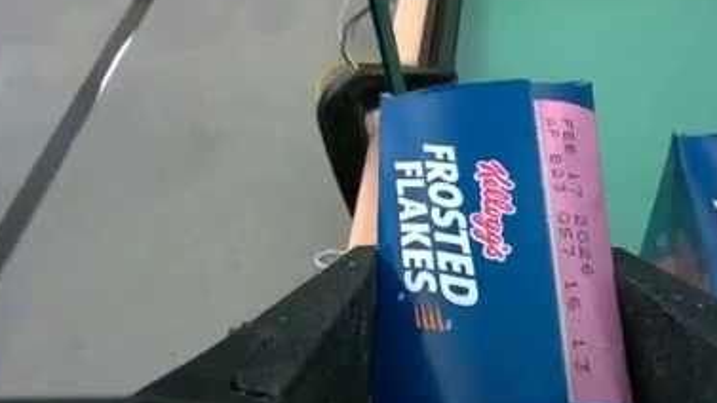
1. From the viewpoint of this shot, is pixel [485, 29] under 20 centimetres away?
No
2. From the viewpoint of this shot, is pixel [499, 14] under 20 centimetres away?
No
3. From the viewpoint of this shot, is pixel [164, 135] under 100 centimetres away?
No
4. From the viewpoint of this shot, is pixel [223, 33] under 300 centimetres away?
Yes
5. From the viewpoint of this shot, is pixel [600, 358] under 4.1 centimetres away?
No
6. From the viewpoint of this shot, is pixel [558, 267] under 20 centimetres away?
Yes
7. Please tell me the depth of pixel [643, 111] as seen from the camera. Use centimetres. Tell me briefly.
Around 32.4 centimetres.
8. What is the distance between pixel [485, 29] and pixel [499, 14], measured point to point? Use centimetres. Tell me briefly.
Approximately 1.7 centimetres.
